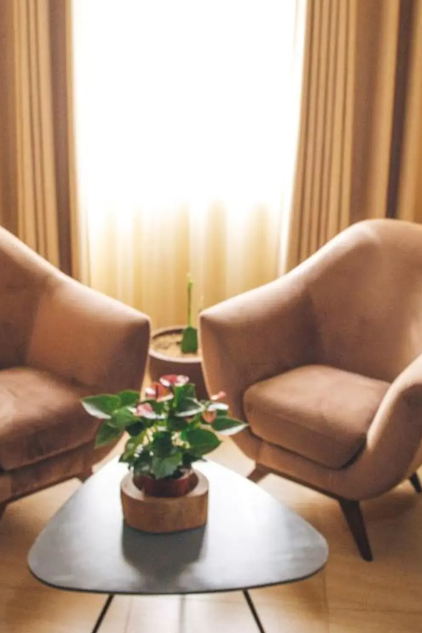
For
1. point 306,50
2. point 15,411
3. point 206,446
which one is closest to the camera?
point 206,446

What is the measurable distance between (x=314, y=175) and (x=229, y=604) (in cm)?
176

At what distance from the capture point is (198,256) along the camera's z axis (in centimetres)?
400

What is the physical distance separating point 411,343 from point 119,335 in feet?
3.30

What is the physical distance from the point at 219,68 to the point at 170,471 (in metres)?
2.07

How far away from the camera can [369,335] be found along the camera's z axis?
332 centimetres

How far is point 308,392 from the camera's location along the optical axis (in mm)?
3077

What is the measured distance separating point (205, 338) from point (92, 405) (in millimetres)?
851

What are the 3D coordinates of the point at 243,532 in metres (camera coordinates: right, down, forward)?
(0.08, 0.54, 2.39)

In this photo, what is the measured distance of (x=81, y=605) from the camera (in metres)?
2.71

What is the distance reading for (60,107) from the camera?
3.73 metres

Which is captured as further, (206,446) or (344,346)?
(344,346)

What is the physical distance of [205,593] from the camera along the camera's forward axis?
2169 millimetres

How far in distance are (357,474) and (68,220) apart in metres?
1.70

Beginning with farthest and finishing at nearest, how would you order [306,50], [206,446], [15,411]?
[306,50] → [15,411] → [206,446]

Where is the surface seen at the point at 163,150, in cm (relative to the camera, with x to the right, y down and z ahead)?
(-20, -70, 389)

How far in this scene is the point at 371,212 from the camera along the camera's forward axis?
3.77 m

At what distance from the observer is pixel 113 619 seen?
105 inches

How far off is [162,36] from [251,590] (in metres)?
2.21

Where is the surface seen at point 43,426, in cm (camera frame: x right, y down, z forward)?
(-52, 34, 286)

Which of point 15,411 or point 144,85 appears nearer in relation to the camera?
point 15,411

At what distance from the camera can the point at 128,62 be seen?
378 centimetres

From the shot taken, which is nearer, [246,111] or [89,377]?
[89,377]
